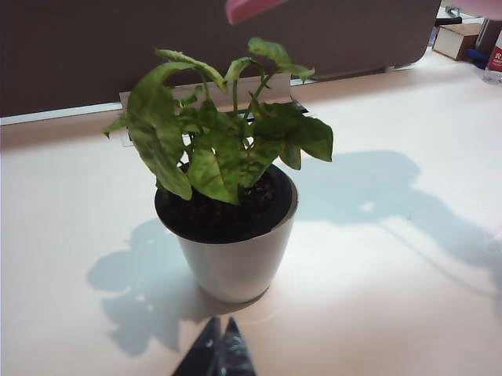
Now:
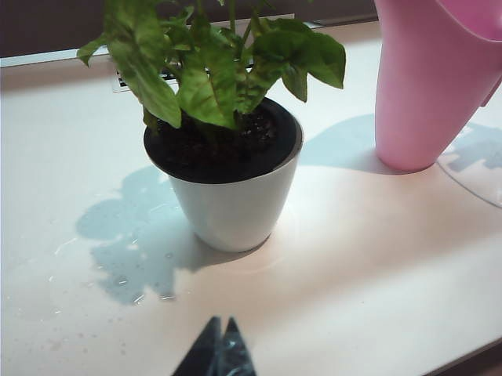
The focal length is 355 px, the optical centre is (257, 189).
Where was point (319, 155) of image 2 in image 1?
[315, 206]
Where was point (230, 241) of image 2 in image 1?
[233, 293]
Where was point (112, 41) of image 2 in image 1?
[134, 130]
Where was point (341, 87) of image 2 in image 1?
[330, 160]
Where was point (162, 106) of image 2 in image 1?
[176, 186]
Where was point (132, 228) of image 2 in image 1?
[139, 279]
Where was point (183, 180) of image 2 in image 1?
[189, 240]
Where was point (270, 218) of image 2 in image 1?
[269, 271]
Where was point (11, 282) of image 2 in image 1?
[26, 333]
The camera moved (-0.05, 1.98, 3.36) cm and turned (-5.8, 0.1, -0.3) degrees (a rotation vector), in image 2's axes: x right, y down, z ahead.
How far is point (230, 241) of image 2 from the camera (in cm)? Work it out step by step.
Match in image 1: (233, 293)
Lens distortion: small
Without the rotation = (233, 293) rotated by (5.8, -0.1, 0.3) degrees = (233, 255)
Disparity in y = 255 - 241 = 14 px
Pixels from centre = 255 - 189 = 66 px
Depth = (focal length * move down - pixels from centre * move ahead) / disparity = (355 * 1.98 - 66 * 3.36) / 14 = (702.9 - 221.76) / 14 = 481.14 / 14 = 34.4 cm
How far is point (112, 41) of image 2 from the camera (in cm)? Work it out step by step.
Match in image 1: (134, 130)
Lens distortion: small
Without the rotation = (134, 130) rotated by (5.8, -0.1, 0.3) degrees = (131, 92)
Disparity in y = 92 - 41 = 51 px
Pixels from centre = 92 - 189 = -97 px
Depth = (focal length * move down - pixels from centre * move ahead) / disparity = (355 * 1.98 - (-97) * 3.36) / 51 = (702.9 - (-325.92)) / 51 = 1028.82 / 51 = 20.2 cm
